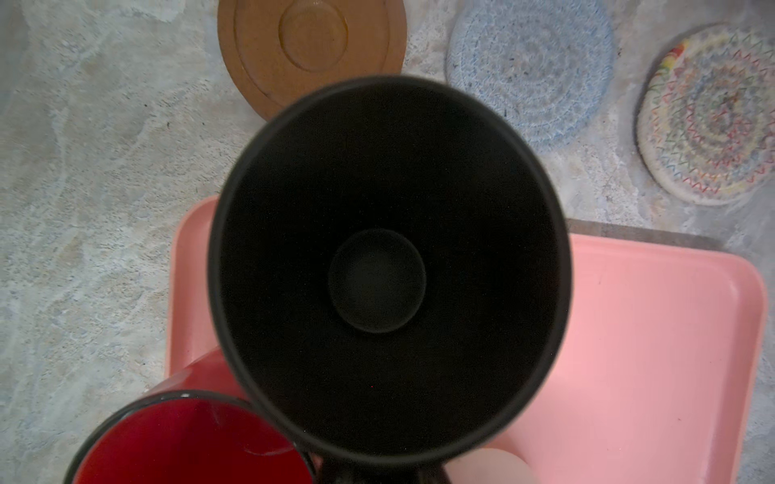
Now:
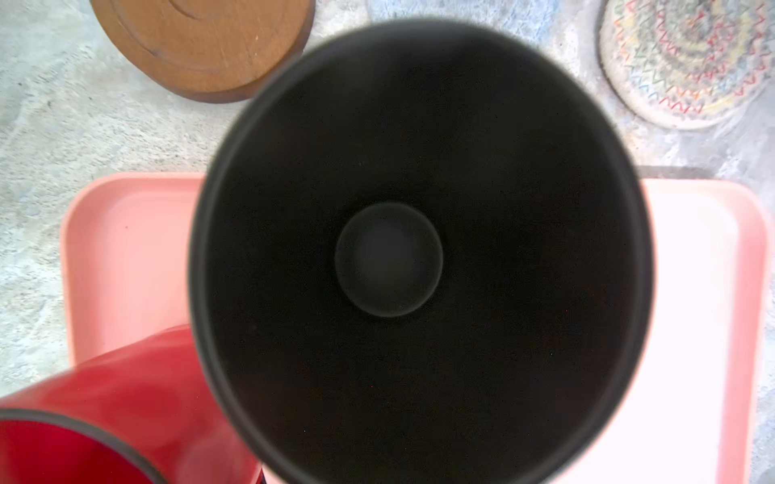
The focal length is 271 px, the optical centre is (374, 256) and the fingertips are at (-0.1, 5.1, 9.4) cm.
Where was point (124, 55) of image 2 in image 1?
[239, 91]
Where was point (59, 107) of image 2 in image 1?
[176, 128]
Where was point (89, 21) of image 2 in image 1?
[210, 59]
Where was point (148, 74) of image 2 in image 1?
[259, 111]
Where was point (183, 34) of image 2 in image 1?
[292, 82]
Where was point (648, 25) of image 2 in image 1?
[679, 115]
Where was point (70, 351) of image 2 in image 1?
[167, 339]
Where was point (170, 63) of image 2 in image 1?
[278, 104]
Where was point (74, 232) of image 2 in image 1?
[183, 239]
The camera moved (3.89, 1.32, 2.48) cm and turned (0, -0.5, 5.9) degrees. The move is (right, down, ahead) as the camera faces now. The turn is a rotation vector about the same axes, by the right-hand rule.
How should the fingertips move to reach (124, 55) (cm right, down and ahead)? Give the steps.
Same point in image 1: (239, 91)
Lens distortion: small
Corrected for the turn = (239, 91) rotated by (0, 0.5, -5.9) degrees = (226, 106)
Parallax in x = 226 - 124 = 102 px
Pixels from centre = 226 - 374 = -148 px
Depth = (focal length * move right - pixels from centre * move ahead) / parallax = (271 * 3.89 - (-148) * 2.48) / 102 = (1054.19 - (-367.04)) / 102 = 1421.23 / 102 = 13.9 cm
Right of the camera ≈ -12.8 cm
Down from the camera ≈ -9.7 cm
From the fingertips = (right, down, depth) - fingertips = (-12.8, -9.7, 13.9) - (-0.1, 5.1, 9.4) = (-12.7, -14.8, 4.5) cm
Between the fingers? no
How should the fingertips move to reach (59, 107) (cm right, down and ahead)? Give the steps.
Same point in image 1: (176, 128)
Lens distortion: small
Corrected for the turn = (176, 128) rotated by (0, 0.5, -5.9) degrees = (168, 150)
Parallax in x = 168 - 59 = 109 px
Pixels from centre = 168 - 374 = -206 px
Depth = (focal length * move right - pixels from centre * move ahead) / parallax = (271 * 3.89 - (-206) * 2.48) / 109 = (1054.19 - (-510.88)) / 109 = 1565.07 / 109 = 14.4 cm
Right of the camera ≈ -16.7 cm
Down from the camera ≈ -7.5 cm
From the fingertips = (right, down, depth) - fingertips = (-16.7, -7.5, 14.4) - (-0.1, 5.1, 9.4) = (-16.6, -12.6, 5.0) cm
Between the fingers? no
